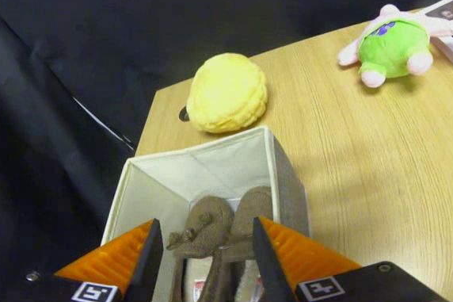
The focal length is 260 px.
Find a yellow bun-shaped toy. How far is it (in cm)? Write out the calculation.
Pixel: (226, 101)
Endpoints: (189, 93), (266, 93)
Span in the image = 266 − 189 = 77 px
Actual span ≈ 13.8 cm
Depth = focal length × actual span ÷ span in the image = 260 × 13.8 ÷ 77 = 46.6 cm
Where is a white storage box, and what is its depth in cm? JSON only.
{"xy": [234, 164], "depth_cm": 28.9}
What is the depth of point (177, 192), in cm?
36.1
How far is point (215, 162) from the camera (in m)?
0.29
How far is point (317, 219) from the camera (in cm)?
30.2
